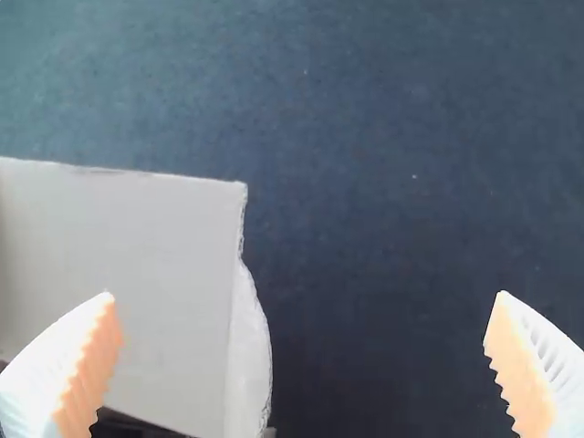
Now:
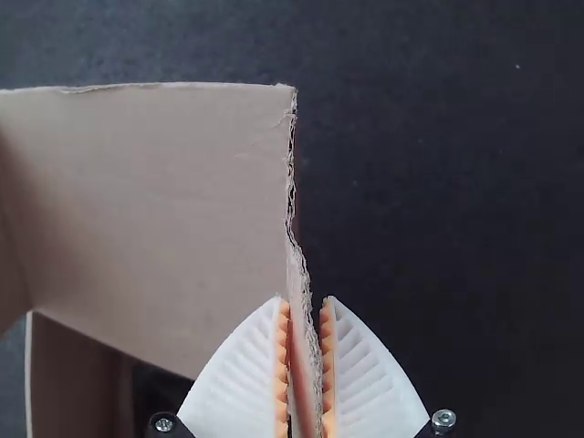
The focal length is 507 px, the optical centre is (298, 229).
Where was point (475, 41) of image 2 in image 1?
[378, 155]
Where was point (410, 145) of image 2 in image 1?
[315, 244]
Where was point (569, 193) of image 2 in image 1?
[454, 282]
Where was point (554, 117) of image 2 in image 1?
[443, 219]
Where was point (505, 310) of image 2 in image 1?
[396, 379]
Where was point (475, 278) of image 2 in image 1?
[369, 353]
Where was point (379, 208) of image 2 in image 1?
[287, 296]
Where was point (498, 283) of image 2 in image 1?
[389, 357]
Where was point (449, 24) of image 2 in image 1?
[356, 140]
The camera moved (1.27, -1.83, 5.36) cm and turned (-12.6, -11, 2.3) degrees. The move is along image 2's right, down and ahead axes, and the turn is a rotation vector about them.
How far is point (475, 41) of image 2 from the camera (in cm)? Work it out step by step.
Match in image 1: (378, 155)
Lens distortion: too large to triangulate
Depth by eye ≈ 26.5 cm
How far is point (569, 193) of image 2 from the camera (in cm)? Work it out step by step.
Match in image 1: (454, 282)
Lens distortion: too large to triangulate
Depth by eye ≈ 24.0 cm
